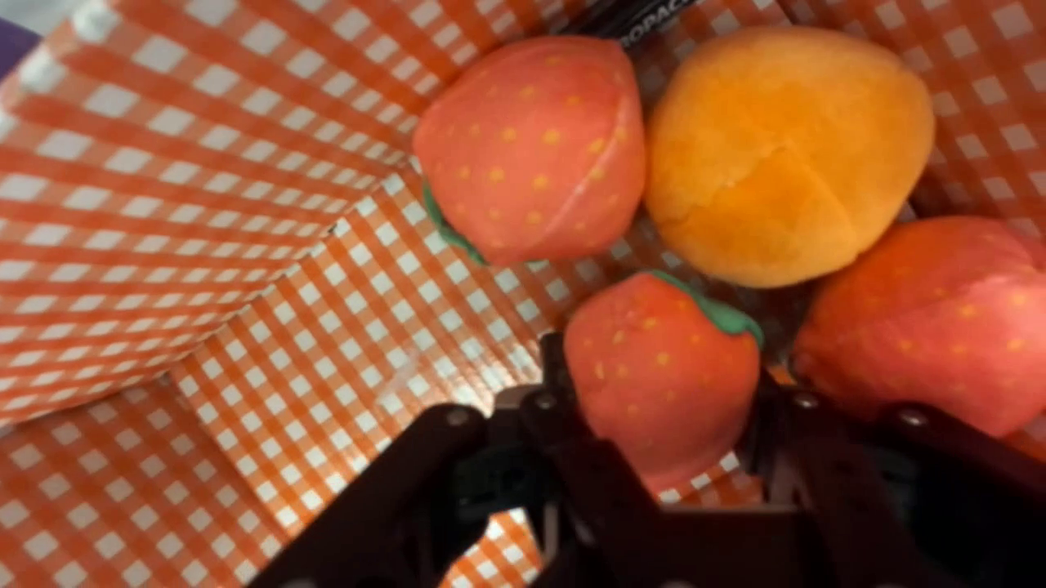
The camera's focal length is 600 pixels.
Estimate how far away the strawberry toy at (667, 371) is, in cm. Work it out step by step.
Physical span ~ 4.6 cm
Edges: (592, 297), (737, 441)
Apparent span = sqrt((737 - 592)**2 + (441 - 297)**2) = 204 px
Depth = focal length * physical span / apparent span = 600 * 4.6 / 204 = 13.5 cm
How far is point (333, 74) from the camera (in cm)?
11.3
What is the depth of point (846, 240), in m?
0.12
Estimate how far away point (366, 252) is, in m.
0.18
